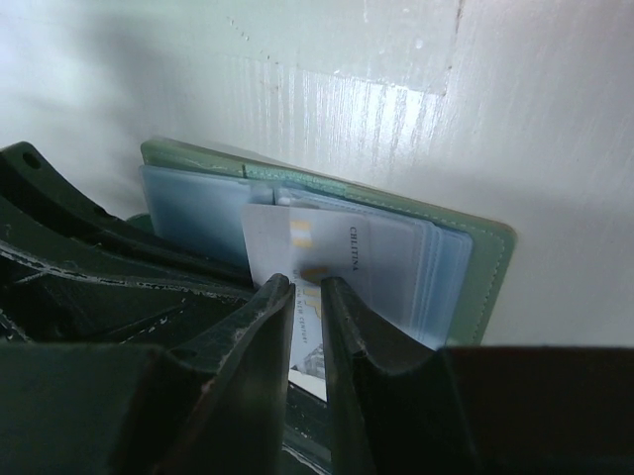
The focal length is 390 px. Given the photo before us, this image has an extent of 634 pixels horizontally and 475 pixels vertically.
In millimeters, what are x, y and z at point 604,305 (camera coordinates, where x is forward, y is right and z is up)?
(113, 85, -21)

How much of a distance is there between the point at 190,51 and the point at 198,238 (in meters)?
0.08

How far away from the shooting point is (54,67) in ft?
0.67

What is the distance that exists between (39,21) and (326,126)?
0.17 m

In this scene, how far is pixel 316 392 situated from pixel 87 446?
20.0 cm

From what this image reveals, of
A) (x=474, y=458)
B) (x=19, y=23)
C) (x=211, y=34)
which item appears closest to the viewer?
(x=474, y=458)

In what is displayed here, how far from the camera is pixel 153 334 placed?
0.16 meters

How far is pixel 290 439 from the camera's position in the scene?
0.25 metres

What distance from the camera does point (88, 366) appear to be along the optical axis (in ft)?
0.10

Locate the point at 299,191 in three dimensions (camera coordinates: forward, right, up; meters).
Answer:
(0.144, -0.006, 0.016)

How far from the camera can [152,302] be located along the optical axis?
15.2 cm

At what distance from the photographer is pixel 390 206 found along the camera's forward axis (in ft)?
0.43

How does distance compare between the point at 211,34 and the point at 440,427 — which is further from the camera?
the point at 211,34

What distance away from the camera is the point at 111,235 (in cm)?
15.7

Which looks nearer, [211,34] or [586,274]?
[586,274]

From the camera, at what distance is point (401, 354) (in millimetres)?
72

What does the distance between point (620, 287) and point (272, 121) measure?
0.401 feet
